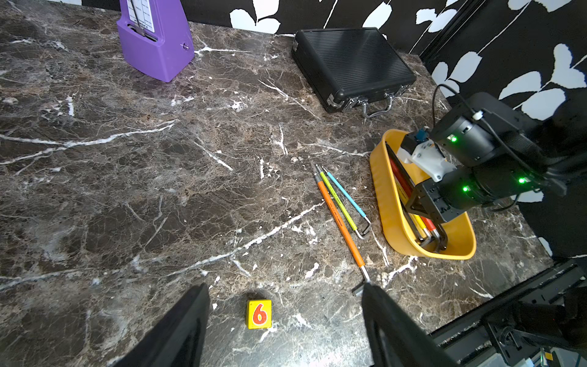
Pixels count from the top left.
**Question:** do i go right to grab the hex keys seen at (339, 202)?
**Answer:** Yes.

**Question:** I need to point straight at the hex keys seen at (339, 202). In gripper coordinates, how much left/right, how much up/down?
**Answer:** Right 94 mm, down 125 mm.

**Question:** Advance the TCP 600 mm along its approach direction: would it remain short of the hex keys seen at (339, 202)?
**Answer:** No.

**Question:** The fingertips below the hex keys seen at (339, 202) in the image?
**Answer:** Yes.

